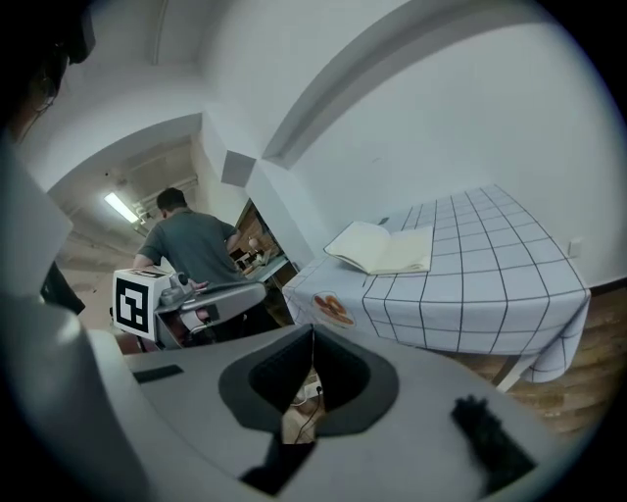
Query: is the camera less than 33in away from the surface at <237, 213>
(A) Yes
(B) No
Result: (B)
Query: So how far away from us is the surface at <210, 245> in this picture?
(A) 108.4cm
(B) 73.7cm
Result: (B)
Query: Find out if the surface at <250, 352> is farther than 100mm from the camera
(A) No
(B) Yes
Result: (A)
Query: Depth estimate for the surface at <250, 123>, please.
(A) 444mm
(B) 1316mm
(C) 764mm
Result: (C)
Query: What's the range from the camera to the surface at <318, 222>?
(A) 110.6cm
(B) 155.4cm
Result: (A)
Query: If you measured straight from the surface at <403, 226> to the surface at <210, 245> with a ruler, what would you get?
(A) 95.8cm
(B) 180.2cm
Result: (A)
